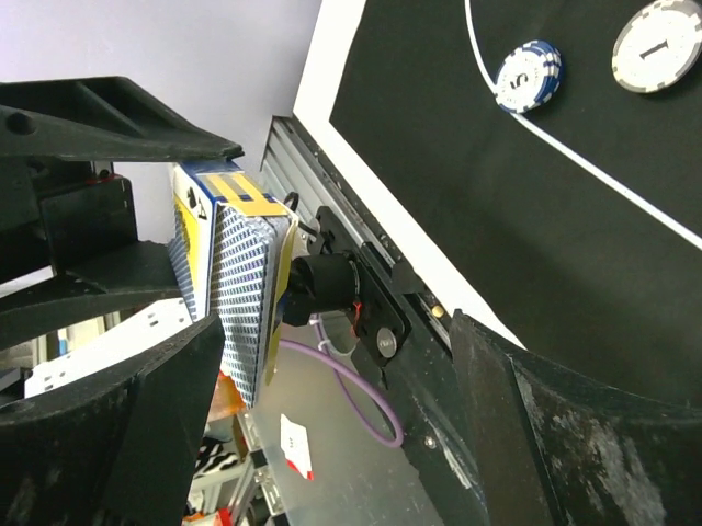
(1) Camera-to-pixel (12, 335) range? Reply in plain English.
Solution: Roughly 19.2 cm from the viewpoint.
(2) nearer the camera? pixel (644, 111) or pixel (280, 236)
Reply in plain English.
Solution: I'd say pixel (280, 236).
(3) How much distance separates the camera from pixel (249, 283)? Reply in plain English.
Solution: 13.8 cm from the camera.
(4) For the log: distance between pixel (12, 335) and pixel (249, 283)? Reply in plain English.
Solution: Just about 13.5 cm.
